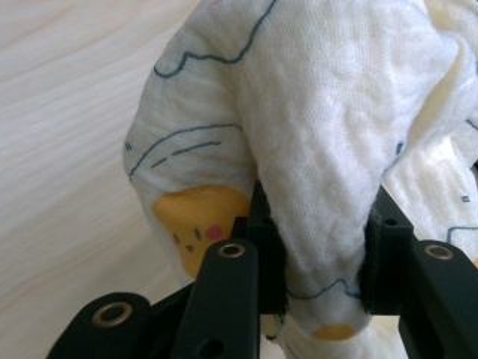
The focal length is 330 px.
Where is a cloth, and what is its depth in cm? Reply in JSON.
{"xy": [329, 127], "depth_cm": 7.5}
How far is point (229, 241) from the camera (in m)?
0.076
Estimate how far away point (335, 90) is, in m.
0.075
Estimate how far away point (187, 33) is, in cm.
8.5
